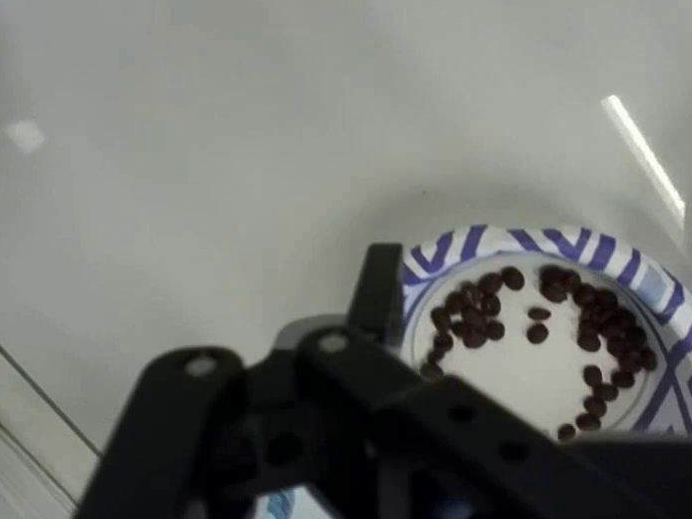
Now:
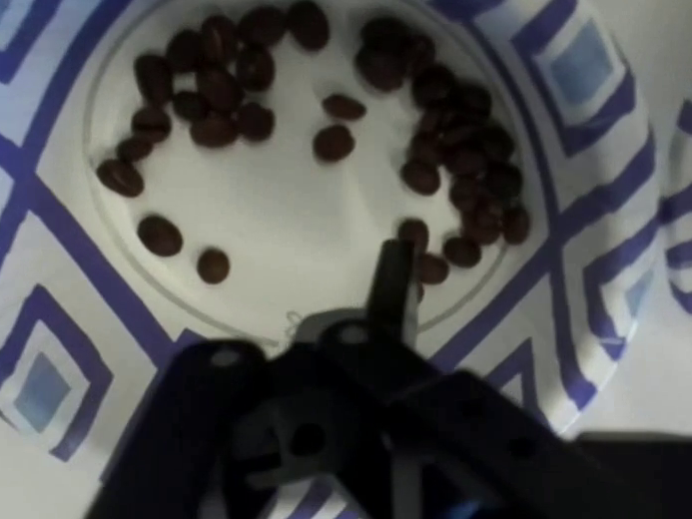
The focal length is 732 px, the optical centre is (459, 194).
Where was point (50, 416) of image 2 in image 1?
hidden
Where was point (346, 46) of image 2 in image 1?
[533, 284]
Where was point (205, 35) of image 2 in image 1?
[463, 294]
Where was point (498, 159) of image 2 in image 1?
[629, 325]
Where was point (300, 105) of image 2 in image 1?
[516, 317]
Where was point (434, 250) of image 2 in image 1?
[607, 380]
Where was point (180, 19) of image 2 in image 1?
[449, 290]
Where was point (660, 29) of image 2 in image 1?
out of view
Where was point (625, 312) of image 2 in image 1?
out of view
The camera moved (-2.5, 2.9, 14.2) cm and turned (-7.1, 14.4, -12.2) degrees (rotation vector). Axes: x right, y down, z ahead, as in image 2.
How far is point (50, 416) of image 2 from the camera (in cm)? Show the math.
Match in image 1: hidden, so can't triangulate
Depth ≈ 16.6 cm
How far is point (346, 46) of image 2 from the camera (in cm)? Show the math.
Match in image 1: (533, 284)
Lens distortion: small
With the camera's turn undone = (533, 284) rotated by (7.1, -14.4, 12.2) degrees = (338, 187)
Shift in y = 187 - 46 = 141 px
Pixels from centre = 187 - 194 = -7 px
Depth = (focal length * move down - pixels from centre * move ahead) / shift = (732 * 2.9 - (-7) * 14.2) / 141 = (2122.8 - (-99.4)) / 141 = 2222.2 / 141 = 15.8 cm
